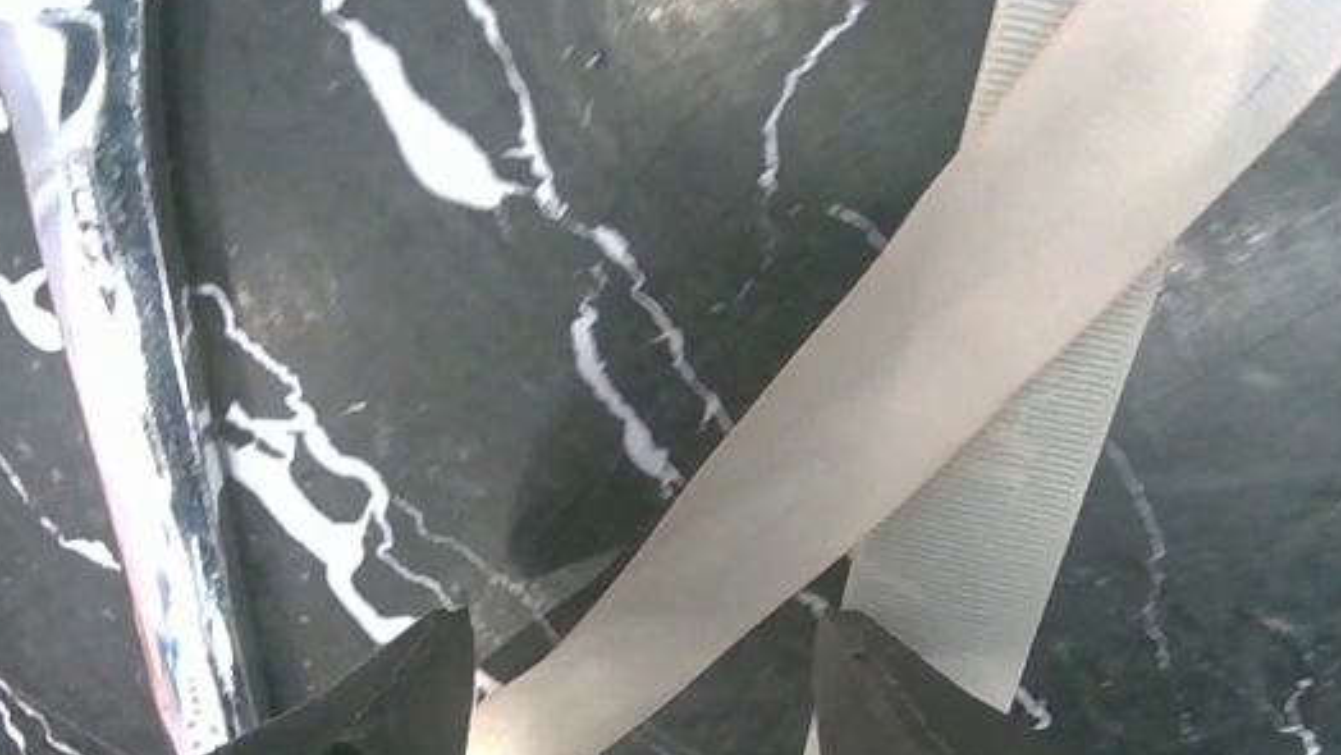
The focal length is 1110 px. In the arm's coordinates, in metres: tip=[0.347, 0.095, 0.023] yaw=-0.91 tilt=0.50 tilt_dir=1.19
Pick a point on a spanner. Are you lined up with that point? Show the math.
Spanner: at (121, 249)
Where the gripper would land: (658, 602)
Error right in the image ≈ -0.071 m
Error up in the image ≈ 0.047 m
Image right, in the arm's axes = (cos(yaw), sin(yaw)) = (cos(-0.91), sin(-0.91)) = (0.614, -0.790)
Image up, in the arm's axes = (-sin(yaw), cos(yaw)) = (0.790, 0.614)
Move = error right * image right + error up * image up = -0.071 * (0.614, -0.790) + 0.047 * (0.790, 0.614) = (-0.006, 0.085) m
Target = tip + move = (0.347, 0.095) + (-0.006, 0.085) = (0.341, 0.180) m
Distance to move = sqrt((-0.006)^2 + 0.085^2) = 0.085 m
Lined up (within 0.02 m)? 0.085 >= 0.02, so no
